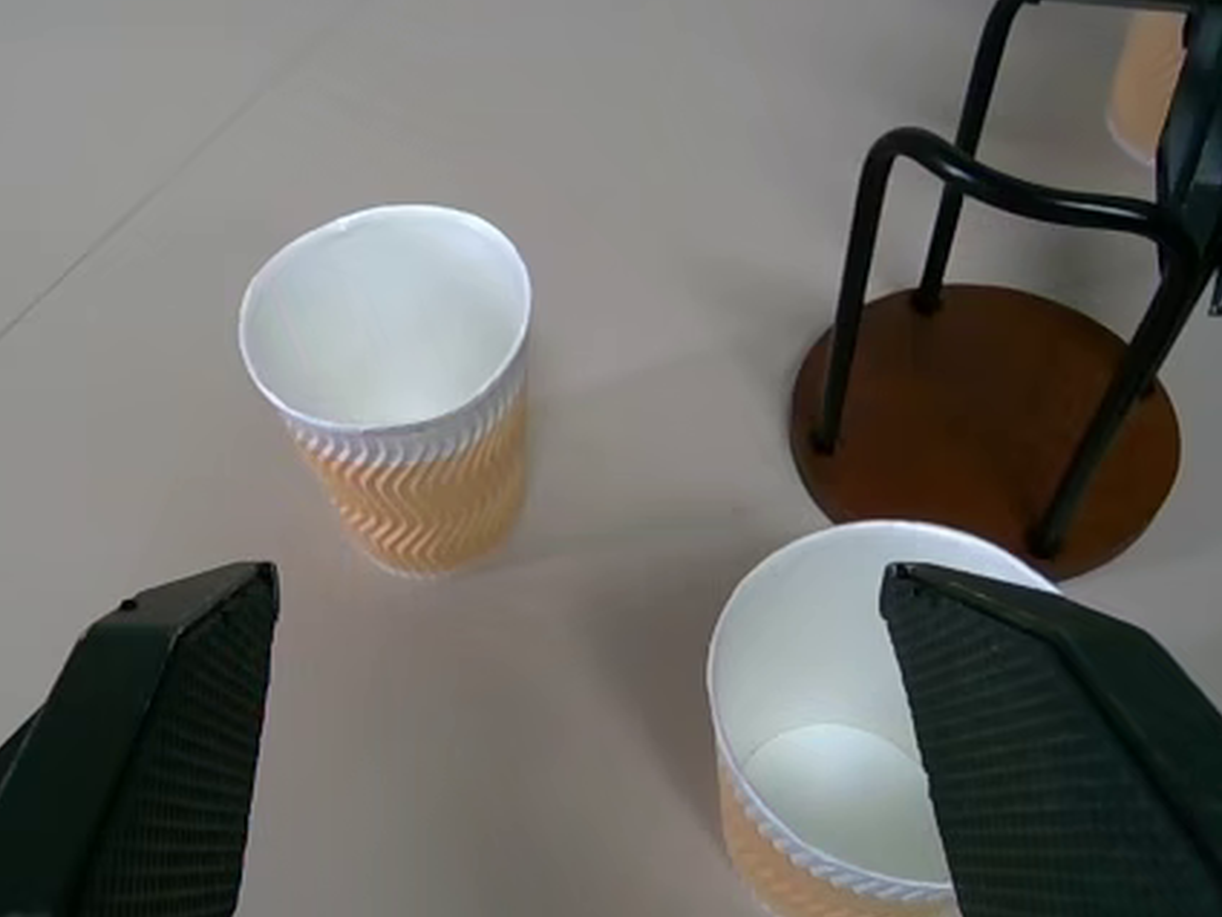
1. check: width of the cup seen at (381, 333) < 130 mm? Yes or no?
Yes.
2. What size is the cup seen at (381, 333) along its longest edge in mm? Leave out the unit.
103
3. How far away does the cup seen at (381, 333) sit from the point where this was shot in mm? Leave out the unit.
319
